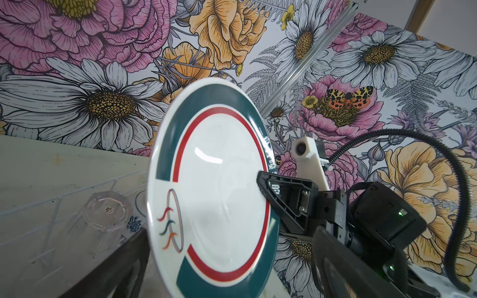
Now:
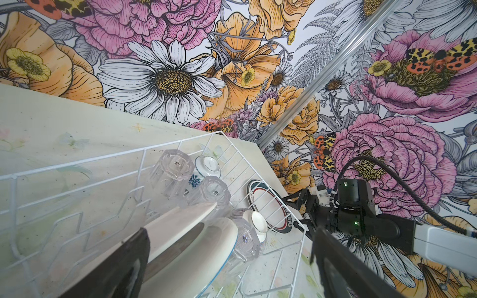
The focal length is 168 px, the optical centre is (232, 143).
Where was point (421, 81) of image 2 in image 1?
[338, 115]
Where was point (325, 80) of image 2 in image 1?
[270, 108]
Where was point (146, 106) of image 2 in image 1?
[72, 131]
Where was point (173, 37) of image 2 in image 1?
[111, 57]
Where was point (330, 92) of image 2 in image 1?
[274, 119]
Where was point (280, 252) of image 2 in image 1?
hidden
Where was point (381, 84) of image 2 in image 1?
[312, 115]
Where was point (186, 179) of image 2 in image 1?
[122, 227]
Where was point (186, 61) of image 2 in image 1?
[128, 84]
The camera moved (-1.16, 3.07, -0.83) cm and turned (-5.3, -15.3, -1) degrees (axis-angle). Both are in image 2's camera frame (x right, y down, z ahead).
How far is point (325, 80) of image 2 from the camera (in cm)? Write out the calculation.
Same point in image 1: (270, 108)
Lens distortion: small
Without the rotation = (270, 108) rotated by (5.3, 15.3, 1) degrees = (324, 88)
Parallax in y = 88 - 80 = 8 px, too small to triangulate
Depth ≈ 74.8 cm
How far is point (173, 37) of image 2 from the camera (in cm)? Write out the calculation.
Same point in image 1: (111, 57)
Lens distortion: small, but non-square pixels can throw off triangulation
Depth ≈ 41.6 cm
